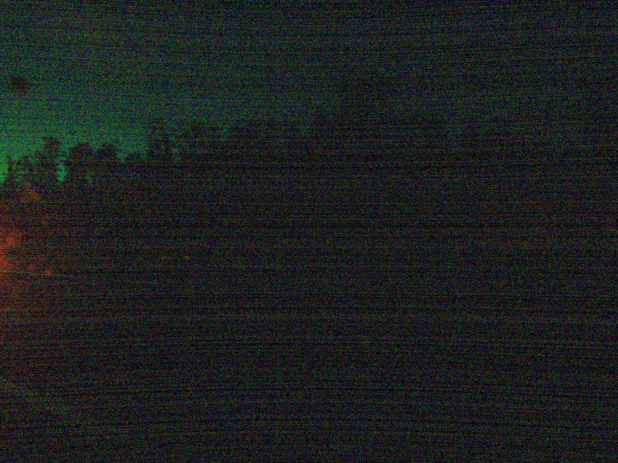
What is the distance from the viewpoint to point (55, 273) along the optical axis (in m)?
18.0

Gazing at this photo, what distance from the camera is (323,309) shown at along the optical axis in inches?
337

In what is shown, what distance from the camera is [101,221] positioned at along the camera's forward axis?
2830 inches

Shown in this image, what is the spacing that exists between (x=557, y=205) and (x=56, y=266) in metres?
42.2

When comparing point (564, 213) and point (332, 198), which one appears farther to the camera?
point (332, 198)

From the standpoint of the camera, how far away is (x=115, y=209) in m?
70.5

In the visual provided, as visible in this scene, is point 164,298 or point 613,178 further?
point 613,178

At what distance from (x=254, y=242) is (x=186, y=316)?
51.4 meters

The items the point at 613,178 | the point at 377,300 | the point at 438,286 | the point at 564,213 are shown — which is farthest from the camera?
the point at 613,178

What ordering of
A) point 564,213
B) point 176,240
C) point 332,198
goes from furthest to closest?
point 176,240, point 332,198, point 564,213

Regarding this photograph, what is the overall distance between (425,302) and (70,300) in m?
9.09

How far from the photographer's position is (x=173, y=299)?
10107mm

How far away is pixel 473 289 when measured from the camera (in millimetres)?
11897

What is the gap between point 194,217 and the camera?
72.4m

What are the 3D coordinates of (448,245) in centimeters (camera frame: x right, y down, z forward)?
(737, 70, 2015)

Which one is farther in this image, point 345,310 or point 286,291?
point 286,291

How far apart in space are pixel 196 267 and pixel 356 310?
1231 centimetres

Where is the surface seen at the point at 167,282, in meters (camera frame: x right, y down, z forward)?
(-5.24, 1.82, 13.96)

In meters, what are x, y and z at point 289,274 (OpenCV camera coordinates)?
(-0.82, 1.76, 15.99)

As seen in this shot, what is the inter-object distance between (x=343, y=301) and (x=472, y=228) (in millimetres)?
13075

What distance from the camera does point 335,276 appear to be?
14.9 meters

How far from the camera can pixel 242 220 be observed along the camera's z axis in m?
59.9

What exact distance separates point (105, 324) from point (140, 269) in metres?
14.5
